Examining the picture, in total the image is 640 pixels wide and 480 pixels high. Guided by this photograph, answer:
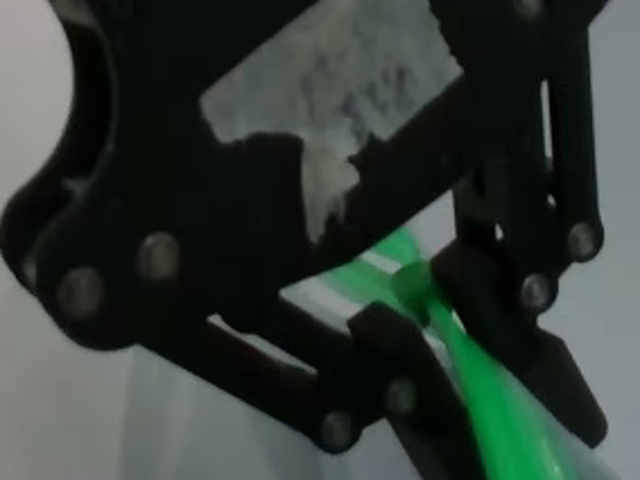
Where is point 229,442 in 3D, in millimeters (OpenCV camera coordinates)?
(-25, 55, 382)

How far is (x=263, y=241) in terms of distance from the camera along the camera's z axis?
16.1 cm

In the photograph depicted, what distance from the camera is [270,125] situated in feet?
0.52

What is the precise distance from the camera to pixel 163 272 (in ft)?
0.52

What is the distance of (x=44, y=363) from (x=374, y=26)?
0.739 ft

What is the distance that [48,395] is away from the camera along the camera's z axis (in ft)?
1.16

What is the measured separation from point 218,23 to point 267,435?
10.10 inches

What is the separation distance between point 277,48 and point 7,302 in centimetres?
23.1

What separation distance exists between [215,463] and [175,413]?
0.058 ft

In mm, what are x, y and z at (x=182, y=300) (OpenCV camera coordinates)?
(-16, 7, 160)

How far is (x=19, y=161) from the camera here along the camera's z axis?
0.41 metres

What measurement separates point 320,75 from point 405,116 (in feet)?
0.04

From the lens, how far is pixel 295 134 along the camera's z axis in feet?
0.52

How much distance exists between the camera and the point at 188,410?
1.251ft

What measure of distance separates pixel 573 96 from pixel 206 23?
5.7 cm

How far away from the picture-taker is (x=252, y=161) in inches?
6.20

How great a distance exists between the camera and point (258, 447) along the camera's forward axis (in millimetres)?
388

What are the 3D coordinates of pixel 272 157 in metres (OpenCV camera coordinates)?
(-0.006, -0.010, 0.159)
